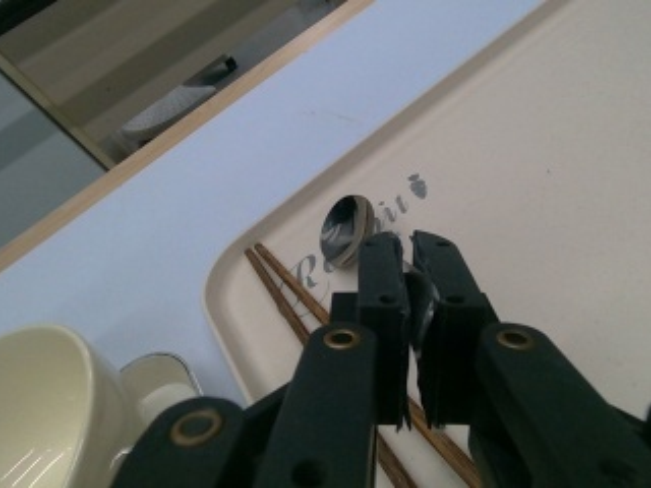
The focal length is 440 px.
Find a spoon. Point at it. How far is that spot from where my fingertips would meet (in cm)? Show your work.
Where the fingertips would meet: at (396, 273), depth ≈ 11.4 cm
Spoon: at (354, 224), depth ≈ 20.8 cm
Ahead = object depth − fingertip depth = 20.8 − 11.4 = 9.4 cm
Right of the fingertips ≈ -1.1 cm
Down from the fingertips ≈ -1.7 cm
Total distance = √(ahead² + right² + down²) = √(9.4² + (-1.1)² + (-1.7)²) = 9.6 cm
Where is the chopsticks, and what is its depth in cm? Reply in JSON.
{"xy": [308, 301], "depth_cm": 20.5}
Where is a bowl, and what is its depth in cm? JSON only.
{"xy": [5, 401], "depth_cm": 17.9}
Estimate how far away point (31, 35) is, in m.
1.070
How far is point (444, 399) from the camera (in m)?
0.082
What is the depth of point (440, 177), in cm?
23.3
